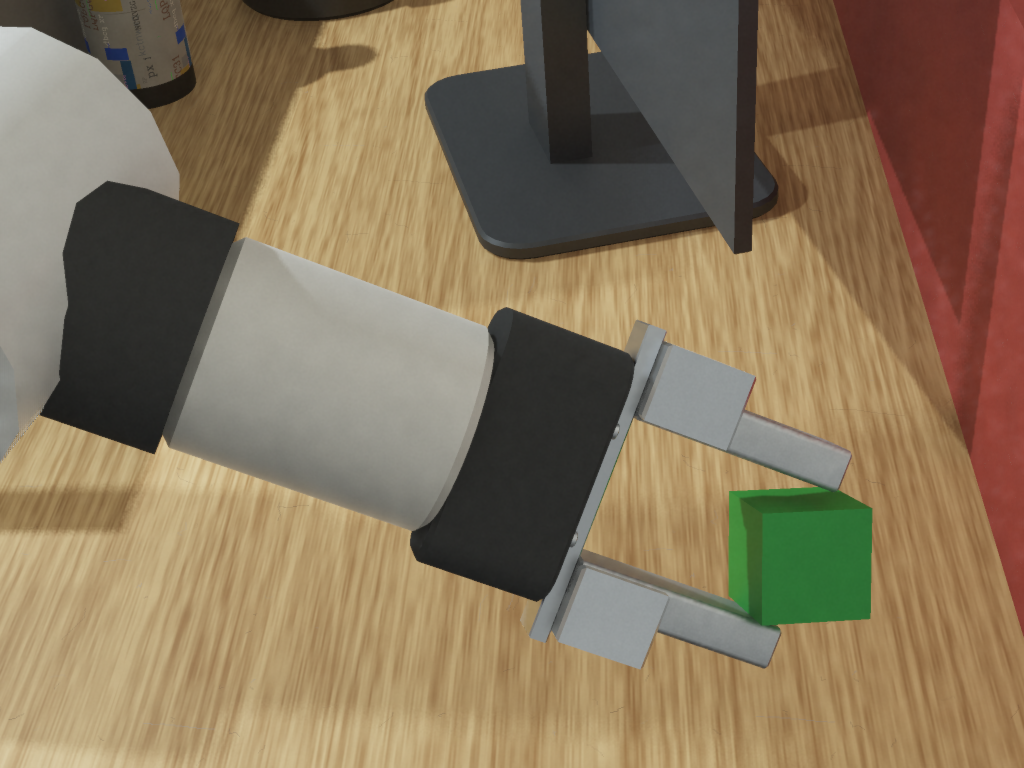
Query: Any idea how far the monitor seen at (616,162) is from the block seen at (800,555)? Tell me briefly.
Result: Around 0.462 m.
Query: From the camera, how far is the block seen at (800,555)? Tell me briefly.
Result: 0.461 m or so.
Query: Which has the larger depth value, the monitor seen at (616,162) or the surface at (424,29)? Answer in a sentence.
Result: The surface at (424,29) is further.
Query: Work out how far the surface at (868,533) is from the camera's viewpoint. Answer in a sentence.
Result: It's roughly 0.463 m from the lens.
